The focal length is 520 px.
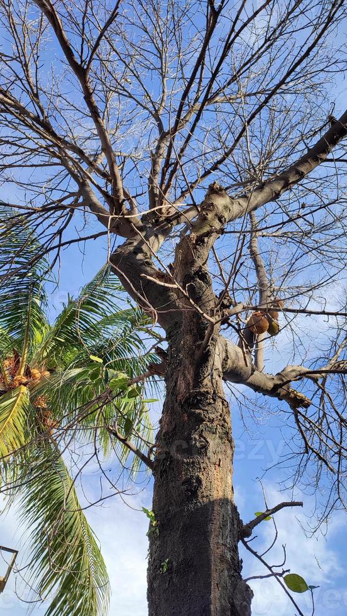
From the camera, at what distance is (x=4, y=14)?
3.36 m

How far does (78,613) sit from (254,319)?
342cm

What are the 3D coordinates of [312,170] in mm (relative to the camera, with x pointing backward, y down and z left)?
(-3377, -900, -904)

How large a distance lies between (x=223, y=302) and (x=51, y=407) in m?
3.90

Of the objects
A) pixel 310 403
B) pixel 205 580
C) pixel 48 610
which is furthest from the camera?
pixel 48 610

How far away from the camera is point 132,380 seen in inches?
95.3

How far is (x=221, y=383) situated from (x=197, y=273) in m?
0.55

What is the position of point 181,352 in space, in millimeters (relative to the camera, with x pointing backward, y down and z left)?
(-2311, 198, -38)

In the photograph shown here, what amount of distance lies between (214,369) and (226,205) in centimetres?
108

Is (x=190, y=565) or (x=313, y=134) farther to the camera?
(x=313, y=134)

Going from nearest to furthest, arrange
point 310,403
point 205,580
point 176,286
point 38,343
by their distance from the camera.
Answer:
point 205,580 < point 176,286 < point 310,403 < point 38,343

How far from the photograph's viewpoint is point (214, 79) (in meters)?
3.07

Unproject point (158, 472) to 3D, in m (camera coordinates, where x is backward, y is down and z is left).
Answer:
(-1.99, 0.63, 0.06)

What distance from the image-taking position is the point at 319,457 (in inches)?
129

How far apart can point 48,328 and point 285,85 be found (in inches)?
203

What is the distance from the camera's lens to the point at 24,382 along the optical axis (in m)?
6.36

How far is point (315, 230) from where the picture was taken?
336cm

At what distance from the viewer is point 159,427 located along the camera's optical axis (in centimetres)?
219

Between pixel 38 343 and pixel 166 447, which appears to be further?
pixel 38 343

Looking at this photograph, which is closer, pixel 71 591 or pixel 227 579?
pixel 227 579

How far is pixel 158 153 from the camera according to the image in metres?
3.72

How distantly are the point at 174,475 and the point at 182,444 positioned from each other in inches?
4.8

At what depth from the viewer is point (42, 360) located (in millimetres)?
6910
